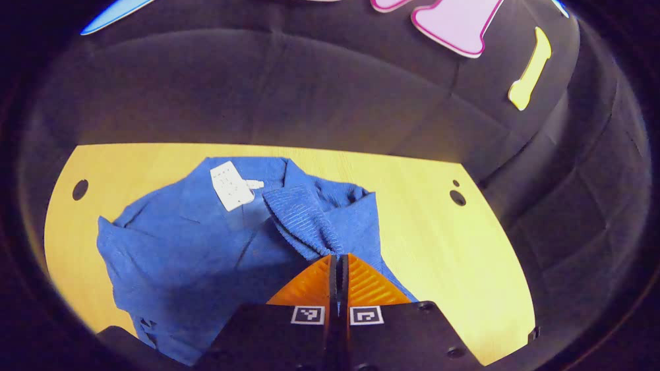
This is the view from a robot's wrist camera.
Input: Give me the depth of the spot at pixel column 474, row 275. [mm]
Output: 306 millimetres
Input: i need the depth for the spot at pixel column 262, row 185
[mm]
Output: 346 millimetres
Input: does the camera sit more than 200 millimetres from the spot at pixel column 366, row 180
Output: yes
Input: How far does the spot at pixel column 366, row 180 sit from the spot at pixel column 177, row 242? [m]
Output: 0.358 metres
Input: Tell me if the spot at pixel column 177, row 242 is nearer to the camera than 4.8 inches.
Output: no
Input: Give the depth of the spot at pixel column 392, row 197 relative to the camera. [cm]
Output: 40.1 centimetres
